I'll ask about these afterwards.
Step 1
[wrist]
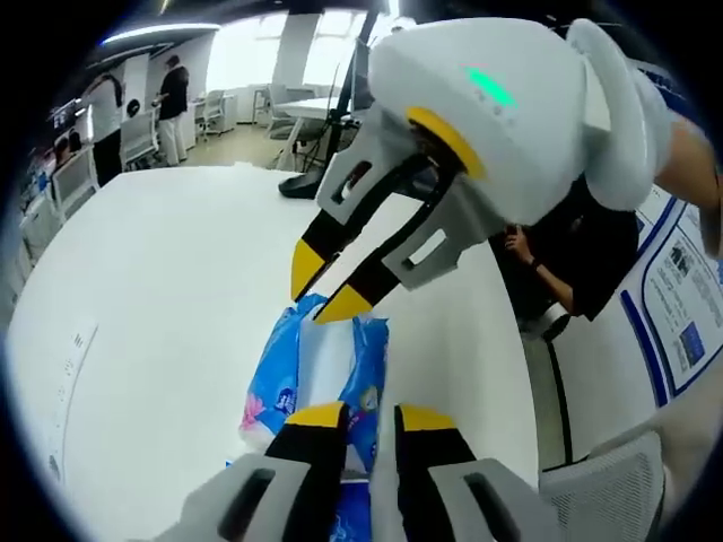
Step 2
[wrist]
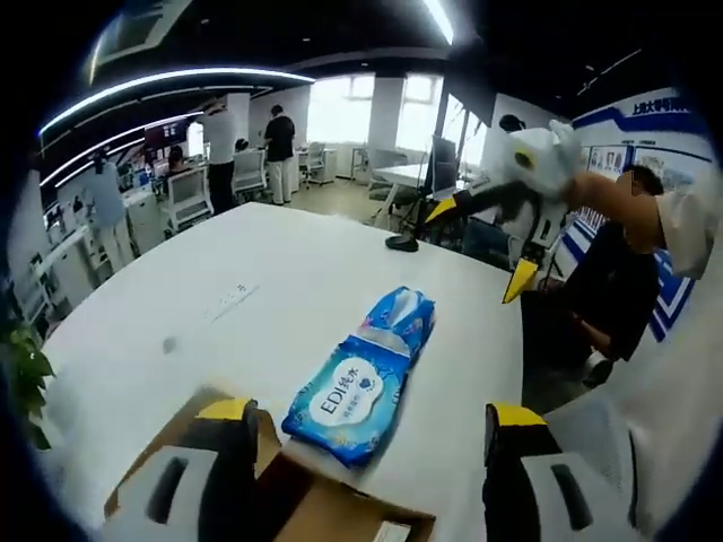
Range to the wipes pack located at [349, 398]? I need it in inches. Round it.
~11 inches
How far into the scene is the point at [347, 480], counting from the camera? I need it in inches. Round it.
~9 inches
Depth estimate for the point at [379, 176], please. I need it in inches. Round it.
~85 inches
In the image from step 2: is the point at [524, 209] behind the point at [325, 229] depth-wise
no
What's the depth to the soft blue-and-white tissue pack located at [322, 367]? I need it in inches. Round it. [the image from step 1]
~6 inches
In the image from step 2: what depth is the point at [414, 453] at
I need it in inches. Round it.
~10 inches
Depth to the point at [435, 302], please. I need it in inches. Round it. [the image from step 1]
~12 inches
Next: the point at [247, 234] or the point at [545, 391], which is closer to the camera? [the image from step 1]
the point at [247, 234]
